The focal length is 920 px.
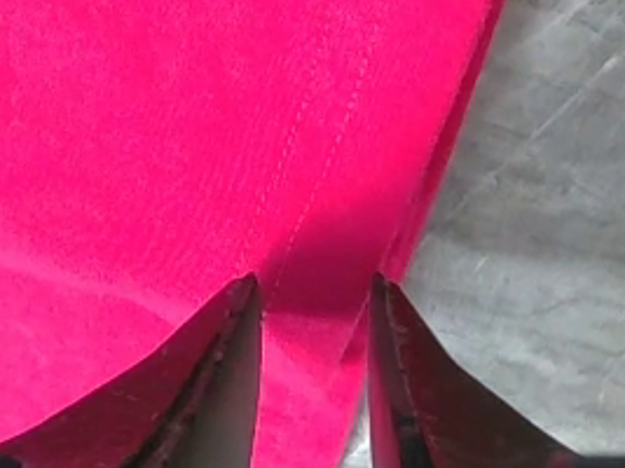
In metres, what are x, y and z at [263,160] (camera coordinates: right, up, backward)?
(-0.008, 0.012, -0.154)

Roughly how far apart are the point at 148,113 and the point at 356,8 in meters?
0.041

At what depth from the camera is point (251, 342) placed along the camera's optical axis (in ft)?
0.477

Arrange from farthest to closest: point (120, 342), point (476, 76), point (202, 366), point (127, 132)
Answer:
point (120, 342) → point (127, 132) → point (476, 76) → point (202, 366)

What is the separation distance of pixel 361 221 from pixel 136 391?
0.066m

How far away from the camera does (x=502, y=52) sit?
136mm

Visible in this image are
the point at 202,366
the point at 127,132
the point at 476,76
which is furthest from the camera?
the point at 127,132

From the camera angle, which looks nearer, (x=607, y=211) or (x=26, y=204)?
(x=607, y=211)

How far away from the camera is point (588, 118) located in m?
0.140

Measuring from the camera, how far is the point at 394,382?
10.3 cm

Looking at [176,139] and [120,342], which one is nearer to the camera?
[176,139]

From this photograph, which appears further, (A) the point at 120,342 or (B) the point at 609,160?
(A) the point at 120,342

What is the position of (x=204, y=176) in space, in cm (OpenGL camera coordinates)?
(-1.8, 1.0, -15.9)

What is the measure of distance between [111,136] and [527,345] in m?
0.085

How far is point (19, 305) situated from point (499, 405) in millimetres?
132

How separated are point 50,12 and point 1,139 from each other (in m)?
0.029

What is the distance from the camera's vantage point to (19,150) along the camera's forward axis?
16.4 cm

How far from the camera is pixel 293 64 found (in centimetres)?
14.1

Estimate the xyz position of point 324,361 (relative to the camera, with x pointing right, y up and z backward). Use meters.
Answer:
(0.002, -0.025, -0.181)

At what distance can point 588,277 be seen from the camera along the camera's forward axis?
0.523 ft

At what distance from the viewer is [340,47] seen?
0.138 metres

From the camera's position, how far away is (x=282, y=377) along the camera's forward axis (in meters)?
0.189

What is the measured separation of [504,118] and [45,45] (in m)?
0.075
